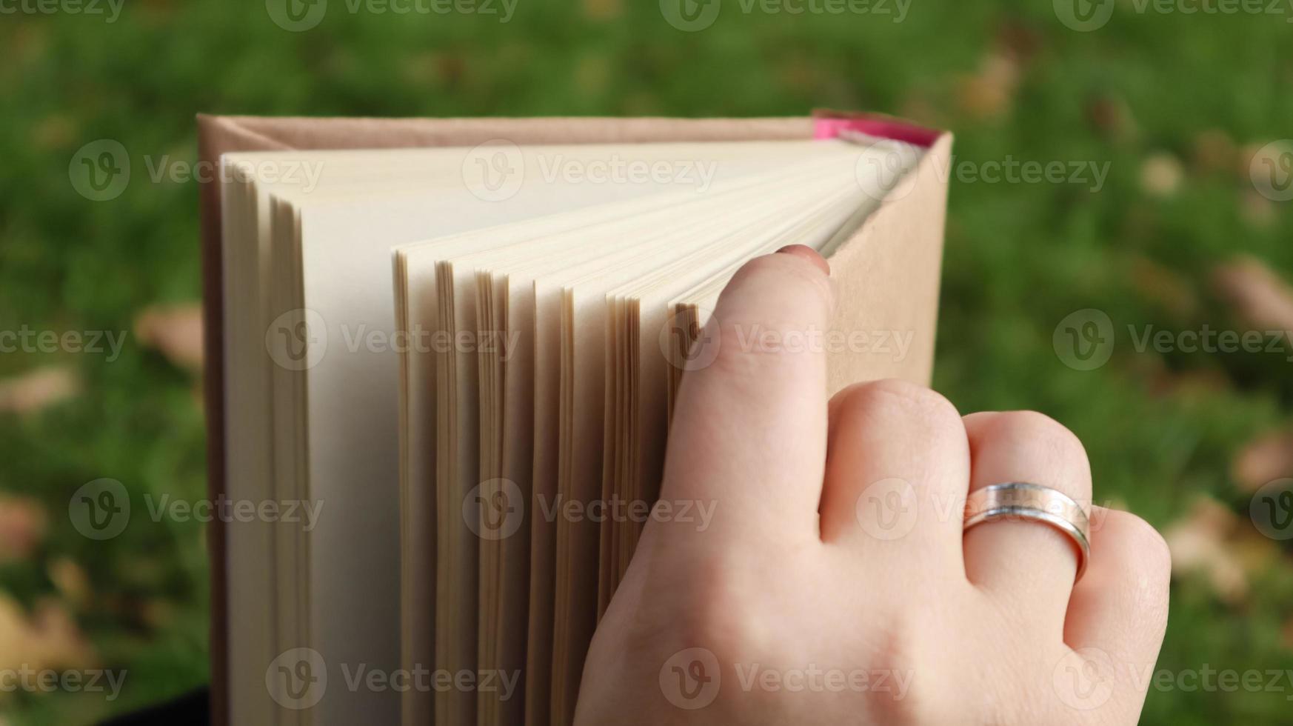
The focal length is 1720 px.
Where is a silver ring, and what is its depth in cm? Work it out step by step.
Pixel: (1032, 511)
Edge pixels: (971, 493), (1090, 530)
Span in pixels = sqrt((1090 - 971)^2 + (530 - 493)^2) = 125 px
True span ≈ 2.0 cm
Depth = focal length * true span / span in pixels = 1720 * 2.0 / 125 = 27.5 cm
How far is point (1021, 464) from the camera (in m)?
0.279
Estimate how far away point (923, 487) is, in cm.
26.5
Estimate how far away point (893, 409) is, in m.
0.270
